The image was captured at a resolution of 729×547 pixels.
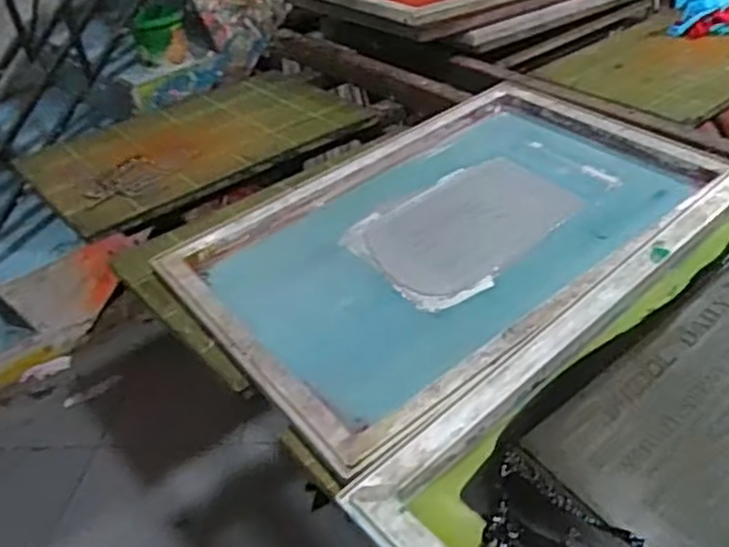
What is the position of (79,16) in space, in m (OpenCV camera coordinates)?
(-0.984, -0.898, 2.621)

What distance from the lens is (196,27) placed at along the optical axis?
9.004 ft

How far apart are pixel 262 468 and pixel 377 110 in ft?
3.186

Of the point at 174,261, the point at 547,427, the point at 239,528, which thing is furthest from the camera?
the point at 239,528

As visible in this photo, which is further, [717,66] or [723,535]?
[717,66]

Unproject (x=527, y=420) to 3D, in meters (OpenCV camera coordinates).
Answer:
(0.173, 0.155, 0.757)

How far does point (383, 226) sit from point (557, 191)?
276 mm

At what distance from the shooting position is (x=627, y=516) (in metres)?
0.656

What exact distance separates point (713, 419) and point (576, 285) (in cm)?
23.8

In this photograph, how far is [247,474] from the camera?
6.346 ft

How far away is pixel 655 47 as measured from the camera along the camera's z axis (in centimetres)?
178.8

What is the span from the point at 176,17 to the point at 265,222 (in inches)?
70.40

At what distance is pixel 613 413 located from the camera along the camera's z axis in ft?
2.428

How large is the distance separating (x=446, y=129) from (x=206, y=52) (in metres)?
1.692

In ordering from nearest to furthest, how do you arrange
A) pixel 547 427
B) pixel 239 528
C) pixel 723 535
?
pixel 723 535 < pixel 547 427 < pixel 239 528

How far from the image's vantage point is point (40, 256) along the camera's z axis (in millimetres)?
2694

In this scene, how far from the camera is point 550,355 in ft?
2.592

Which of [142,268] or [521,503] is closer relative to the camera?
[521,503]

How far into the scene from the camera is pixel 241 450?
6.452 ft

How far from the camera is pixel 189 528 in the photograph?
1.901 metres

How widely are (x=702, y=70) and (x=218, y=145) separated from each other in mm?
1095

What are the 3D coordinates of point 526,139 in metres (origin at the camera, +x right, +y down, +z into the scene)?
(0.295, -0.243, 1.283)

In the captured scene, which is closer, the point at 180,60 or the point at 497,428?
the point at 497,428
